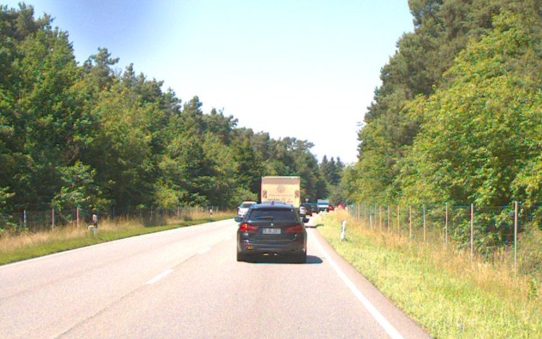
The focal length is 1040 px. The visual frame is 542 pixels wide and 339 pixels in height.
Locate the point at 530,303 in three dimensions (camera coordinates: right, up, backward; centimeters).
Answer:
(378, -187, -1504)

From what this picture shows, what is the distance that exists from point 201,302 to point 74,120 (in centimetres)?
4855

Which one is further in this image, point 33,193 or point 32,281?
point 33,193

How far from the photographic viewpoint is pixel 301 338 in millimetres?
11920

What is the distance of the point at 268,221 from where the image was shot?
26.1 meters

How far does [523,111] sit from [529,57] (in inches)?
415

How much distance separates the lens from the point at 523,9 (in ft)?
156

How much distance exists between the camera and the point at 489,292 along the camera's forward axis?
17409 mm

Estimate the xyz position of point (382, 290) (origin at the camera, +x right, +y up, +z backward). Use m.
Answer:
(1.97, -2.05, -18.32)

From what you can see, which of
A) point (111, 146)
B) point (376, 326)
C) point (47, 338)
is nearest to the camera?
point (47, 338)

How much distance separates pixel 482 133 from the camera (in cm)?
3769

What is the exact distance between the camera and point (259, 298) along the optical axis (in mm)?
16902

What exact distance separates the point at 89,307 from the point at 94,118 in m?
49.4

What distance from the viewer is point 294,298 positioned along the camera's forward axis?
16.9 m

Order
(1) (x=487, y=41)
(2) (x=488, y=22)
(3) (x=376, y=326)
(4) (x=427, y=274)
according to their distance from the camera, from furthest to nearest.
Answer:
(2) (x=488, y=22) → (1) (x=487, y=41) → (4) (x=427, y=274) → (3) (x=376, y=326)

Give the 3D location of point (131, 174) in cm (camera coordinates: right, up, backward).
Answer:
(-957, -38, -7179)

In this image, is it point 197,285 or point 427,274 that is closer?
point 197,285

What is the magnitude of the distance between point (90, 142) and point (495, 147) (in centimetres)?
3002

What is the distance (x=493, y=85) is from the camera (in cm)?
4346

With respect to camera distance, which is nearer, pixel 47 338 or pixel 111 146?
pixel 47 338

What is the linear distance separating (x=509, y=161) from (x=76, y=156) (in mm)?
32305

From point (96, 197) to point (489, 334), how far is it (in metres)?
47.2

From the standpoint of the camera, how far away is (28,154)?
61896 mm
